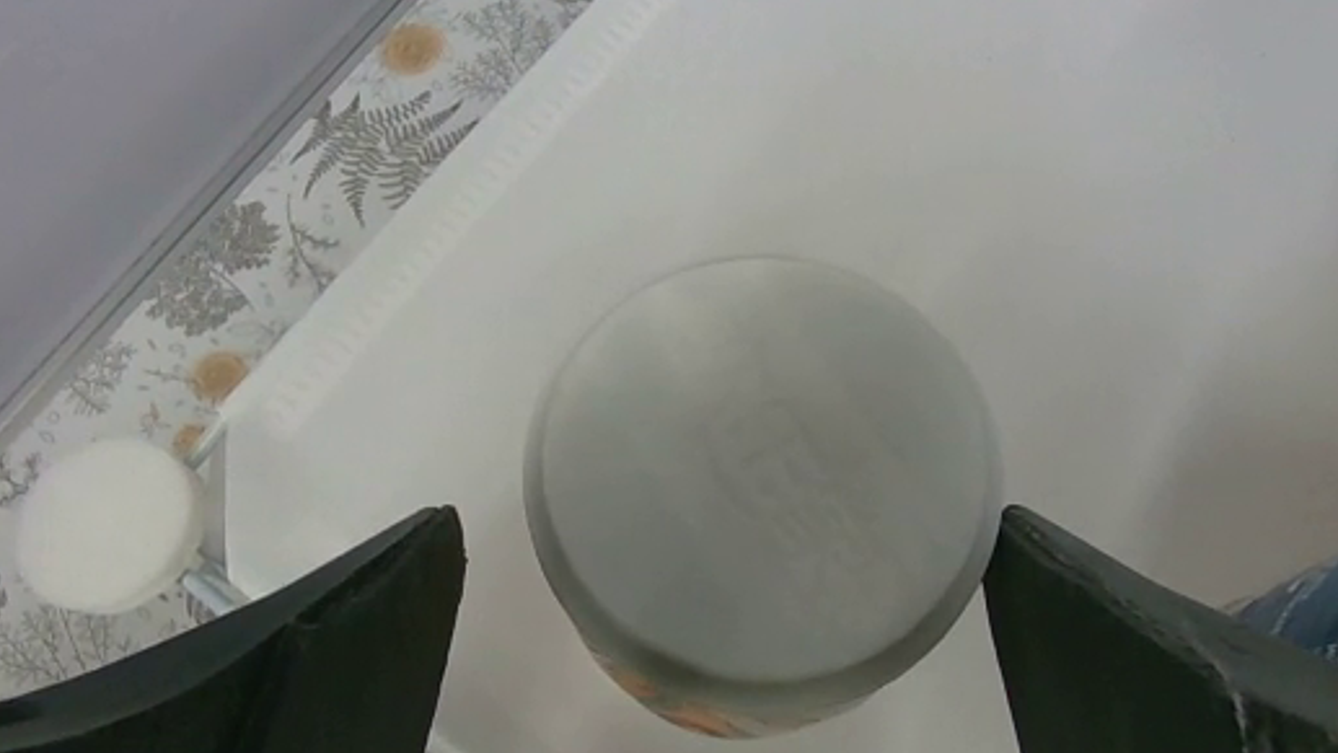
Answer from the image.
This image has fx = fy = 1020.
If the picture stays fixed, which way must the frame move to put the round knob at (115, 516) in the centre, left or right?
left
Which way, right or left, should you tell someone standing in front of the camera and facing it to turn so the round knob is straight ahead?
right
